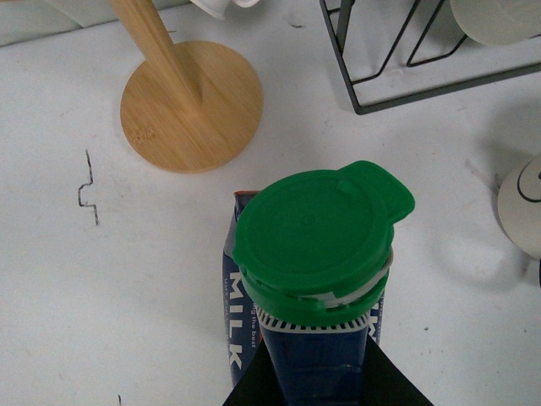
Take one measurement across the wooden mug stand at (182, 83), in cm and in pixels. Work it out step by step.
True size ≈ 12.0 cm
Edges: (124, 89), (257, 76)
Apparent size = √((257 − 124)² + (89 − 76)²) = 134 px
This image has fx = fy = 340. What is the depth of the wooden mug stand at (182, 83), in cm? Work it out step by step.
Depth = focal length × true size ÷ apparent size = 340 × 12.0 ÷ 134 = 30.4 cm
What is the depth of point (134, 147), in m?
0.29
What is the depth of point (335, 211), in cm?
6.5
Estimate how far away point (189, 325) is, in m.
0.27
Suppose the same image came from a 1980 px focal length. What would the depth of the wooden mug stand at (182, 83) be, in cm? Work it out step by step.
Depth = focal length × true size ÷ apparent size = 1980 × 12.0 ÷ 134 = 177.3 cm
